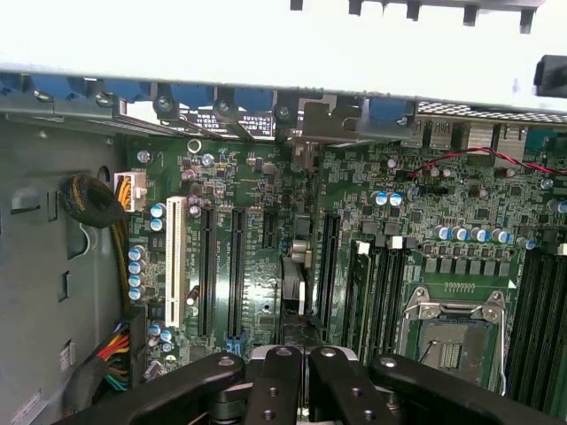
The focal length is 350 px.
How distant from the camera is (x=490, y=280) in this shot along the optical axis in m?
0.247

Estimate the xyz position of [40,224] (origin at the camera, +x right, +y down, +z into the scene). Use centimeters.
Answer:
(-11.1, 0.4, 15.8)

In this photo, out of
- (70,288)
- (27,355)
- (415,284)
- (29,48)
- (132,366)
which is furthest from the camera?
(415,284)

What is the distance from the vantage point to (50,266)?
16.8cm

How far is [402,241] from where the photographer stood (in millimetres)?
224

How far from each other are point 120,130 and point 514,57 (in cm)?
16.7

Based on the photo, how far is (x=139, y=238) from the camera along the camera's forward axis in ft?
0.771

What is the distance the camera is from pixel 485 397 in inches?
3.24

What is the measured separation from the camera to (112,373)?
20.7 cm

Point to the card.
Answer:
[295,284]

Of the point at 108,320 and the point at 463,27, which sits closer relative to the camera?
the point at 463,27

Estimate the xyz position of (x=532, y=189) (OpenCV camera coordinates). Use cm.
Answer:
(17.2, -1.8, 23.8)

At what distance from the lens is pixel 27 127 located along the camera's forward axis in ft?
0.474

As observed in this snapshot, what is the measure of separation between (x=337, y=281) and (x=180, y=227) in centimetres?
11.2

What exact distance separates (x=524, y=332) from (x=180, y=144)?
10.91 inches

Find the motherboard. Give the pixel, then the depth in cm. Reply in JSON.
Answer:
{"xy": [256, 230], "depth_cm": 23.6}

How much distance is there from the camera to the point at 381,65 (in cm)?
7.9

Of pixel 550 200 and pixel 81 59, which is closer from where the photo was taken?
pixel 81 59

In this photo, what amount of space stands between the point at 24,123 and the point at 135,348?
5.91 inches
